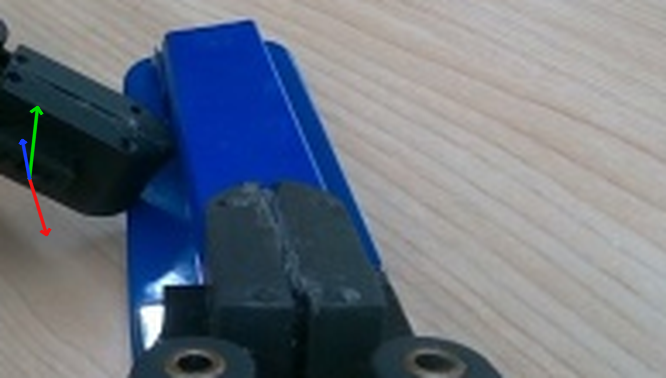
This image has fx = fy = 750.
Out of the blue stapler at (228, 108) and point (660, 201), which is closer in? the blue stapler at (228, 108)
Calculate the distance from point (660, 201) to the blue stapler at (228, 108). 4.4 in
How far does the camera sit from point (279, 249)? 3.5 in
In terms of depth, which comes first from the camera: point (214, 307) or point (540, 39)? point (214, 307)
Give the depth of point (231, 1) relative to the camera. 9.5 in
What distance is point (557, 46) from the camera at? 9.2 in
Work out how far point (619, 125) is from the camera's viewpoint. 8.4 in
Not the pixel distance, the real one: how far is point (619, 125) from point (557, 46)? 1.3 in
